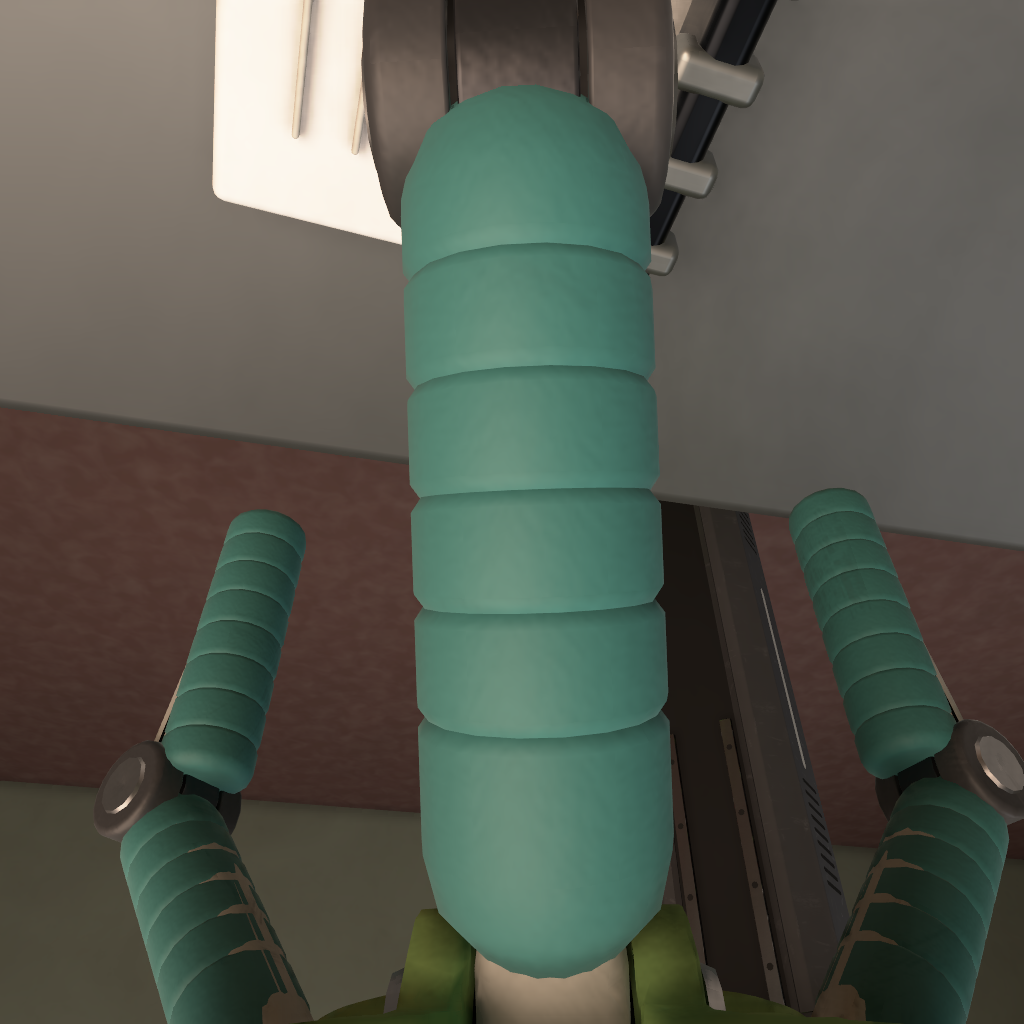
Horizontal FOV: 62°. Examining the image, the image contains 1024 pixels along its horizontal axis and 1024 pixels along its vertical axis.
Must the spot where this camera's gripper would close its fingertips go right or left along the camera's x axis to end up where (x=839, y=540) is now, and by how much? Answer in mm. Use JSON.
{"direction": "right", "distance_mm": 49}

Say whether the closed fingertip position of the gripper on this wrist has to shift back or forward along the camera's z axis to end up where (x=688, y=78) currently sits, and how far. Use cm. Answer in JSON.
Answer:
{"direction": "forward", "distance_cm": 6.9}

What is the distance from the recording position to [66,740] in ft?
7.106

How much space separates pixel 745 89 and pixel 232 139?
0.140 m

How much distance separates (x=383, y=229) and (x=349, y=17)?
0.059m

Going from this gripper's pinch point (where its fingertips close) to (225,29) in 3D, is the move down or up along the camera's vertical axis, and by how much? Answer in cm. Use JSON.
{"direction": "up", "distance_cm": 10.6}

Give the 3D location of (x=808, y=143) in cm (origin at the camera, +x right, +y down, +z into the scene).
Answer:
(9.1, -11.3, 25.9)

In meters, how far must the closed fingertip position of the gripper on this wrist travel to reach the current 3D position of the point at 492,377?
0.091

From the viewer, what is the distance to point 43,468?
142.0 centimetres

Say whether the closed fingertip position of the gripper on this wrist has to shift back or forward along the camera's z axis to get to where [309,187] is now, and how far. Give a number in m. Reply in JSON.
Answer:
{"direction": "forward", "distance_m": 0.119}

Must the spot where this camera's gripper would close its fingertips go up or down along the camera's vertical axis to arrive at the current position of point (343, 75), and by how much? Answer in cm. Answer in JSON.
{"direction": "up", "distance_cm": 9.9}

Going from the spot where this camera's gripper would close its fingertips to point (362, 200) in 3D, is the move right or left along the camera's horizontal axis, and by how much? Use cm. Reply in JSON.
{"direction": "left", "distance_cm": 4.9}

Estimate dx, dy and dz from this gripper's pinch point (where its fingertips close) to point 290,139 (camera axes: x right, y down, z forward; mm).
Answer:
(-67, -87, 108)

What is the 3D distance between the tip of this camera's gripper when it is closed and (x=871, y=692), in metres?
0.066

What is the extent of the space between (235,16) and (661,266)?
129mm

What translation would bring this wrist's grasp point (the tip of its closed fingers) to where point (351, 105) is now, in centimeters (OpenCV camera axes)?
(-4.8, -9.3, 10.1)

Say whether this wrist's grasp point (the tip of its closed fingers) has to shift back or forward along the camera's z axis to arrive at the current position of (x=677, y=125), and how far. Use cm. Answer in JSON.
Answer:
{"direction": "forward", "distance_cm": 7.9}

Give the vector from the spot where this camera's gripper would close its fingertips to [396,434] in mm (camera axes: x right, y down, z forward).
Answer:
(-52, -14, 219)

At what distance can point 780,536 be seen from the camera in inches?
61.45

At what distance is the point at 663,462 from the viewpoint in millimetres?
363
